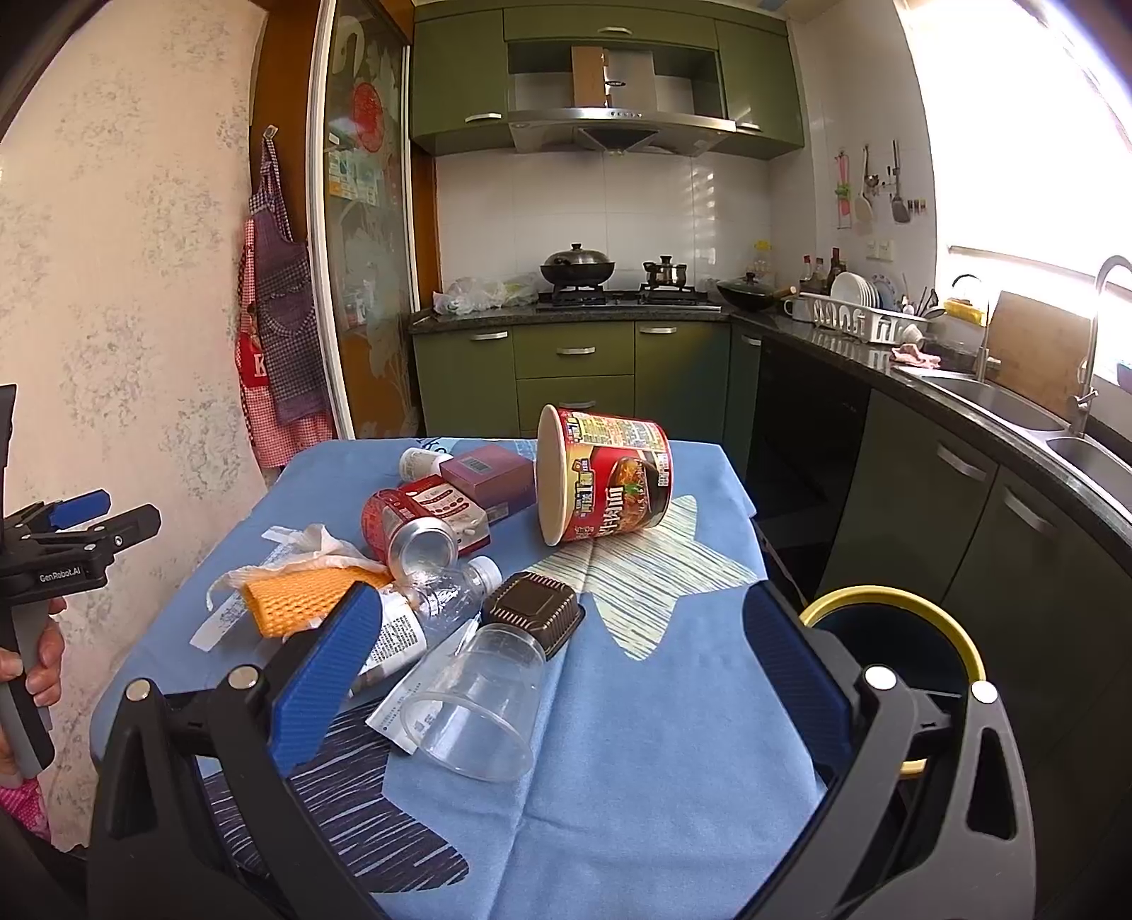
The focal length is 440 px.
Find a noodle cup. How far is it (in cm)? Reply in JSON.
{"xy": [602, 481], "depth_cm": 36.3}
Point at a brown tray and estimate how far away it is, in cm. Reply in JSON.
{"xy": [531, 608], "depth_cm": 30.8}
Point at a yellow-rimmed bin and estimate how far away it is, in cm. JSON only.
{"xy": [898, 623], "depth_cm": 35.3}
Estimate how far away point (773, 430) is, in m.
1.31
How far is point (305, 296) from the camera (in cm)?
97.6
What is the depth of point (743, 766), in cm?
20.1
